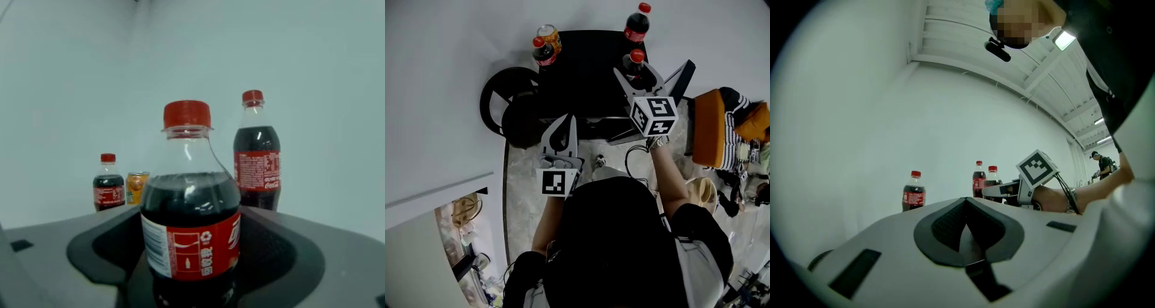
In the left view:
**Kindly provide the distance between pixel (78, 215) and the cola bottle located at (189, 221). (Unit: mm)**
Approximately 920mm.

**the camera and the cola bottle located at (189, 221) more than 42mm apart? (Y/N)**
Y

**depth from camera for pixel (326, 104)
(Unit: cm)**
33cm from the camera.

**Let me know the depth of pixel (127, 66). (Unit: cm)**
Depth: 86cm.

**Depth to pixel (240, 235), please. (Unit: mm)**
Its depth is about 79mm.

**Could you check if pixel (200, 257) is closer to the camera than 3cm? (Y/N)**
N

